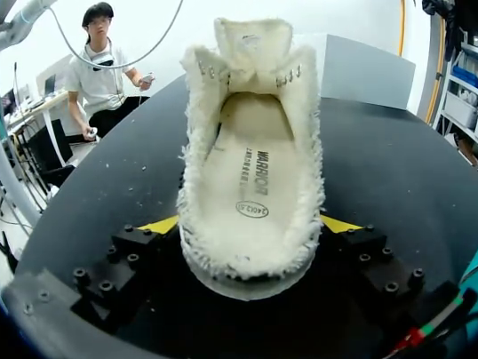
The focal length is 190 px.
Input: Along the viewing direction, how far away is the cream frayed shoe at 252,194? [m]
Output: Looks like 0.109 m.
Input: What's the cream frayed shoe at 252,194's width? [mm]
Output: Best guess: 70 mm.
